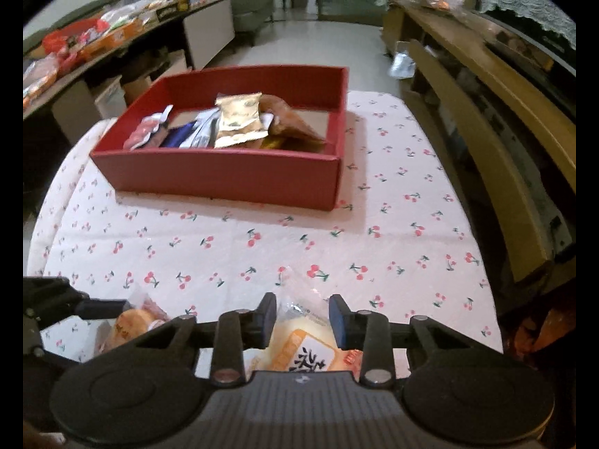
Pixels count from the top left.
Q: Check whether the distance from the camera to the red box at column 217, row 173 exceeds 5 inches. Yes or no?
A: yes
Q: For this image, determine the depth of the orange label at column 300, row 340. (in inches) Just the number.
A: 7.6
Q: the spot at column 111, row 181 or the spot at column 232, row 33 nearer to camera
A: spot at column 111, row 181
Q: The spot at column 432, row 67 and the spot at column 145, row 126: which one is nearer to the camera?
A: spot at column 145, row 126
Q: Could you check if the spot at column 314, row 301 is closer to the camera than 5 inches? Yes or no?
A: no
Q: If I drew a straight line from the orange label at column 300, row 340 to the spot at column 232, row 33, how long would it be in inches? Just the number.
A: 64.2
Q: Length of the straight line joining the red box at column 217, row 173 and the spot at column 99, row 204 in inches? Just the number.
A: 7.9
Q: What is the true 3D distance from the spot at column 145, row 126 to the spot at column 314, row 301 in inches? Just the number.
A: 11.5
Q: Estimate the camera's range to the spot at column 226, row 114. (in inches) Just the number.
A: 9.5
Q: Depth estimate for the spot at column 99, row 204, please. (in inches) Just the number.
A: 10.5
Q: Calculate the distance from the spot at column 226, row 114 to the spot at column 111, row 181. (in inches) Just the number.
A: 6.9
